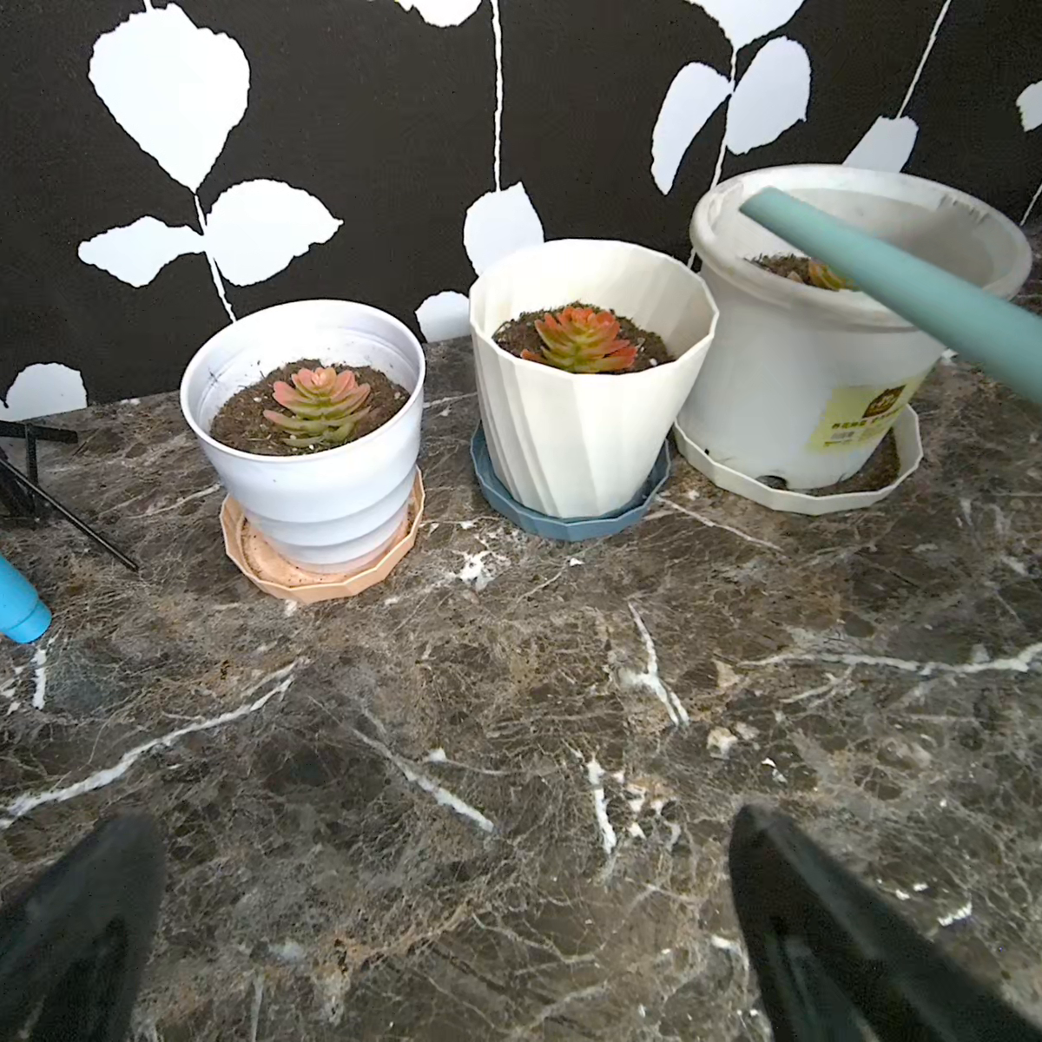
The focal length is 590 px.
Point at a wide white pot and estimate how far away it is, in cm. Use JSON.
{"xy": [326, 504], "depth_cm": 30.2}
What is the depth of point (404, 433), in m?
0.302
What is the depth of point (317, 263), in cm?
49.6
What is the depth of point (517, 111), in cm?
45.5
